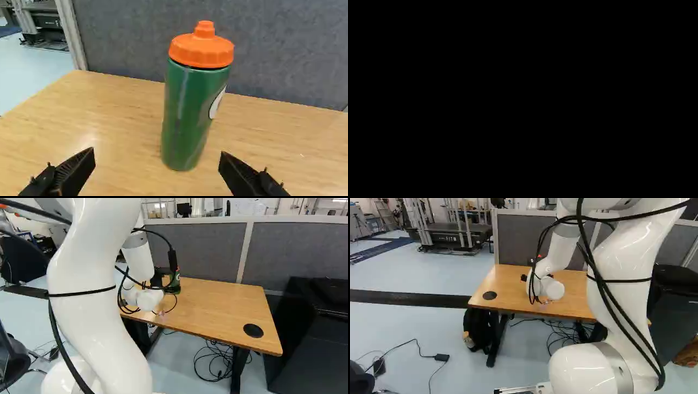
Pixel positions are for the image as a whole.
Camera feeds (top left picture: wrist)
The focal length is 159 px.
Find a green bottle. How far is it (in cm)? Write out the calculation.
Location: (190, 111)
Opposite edges: (165, 92), (221, 98)
Span in pixels = √((221 − 165)² + (98 − 92)²) = 56 px
Actual span ≈ 6.6 cm
Depth = focal length × actual span / span in pixels = 159 × 6.6 / 56 = 18.7 cm
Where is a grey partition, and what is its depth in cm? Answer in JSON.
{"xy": [257, 24], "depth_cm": 37.8}
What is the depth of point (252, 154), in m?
0.305
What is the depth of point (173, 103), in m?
0.196
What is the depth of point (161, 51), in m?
0.475
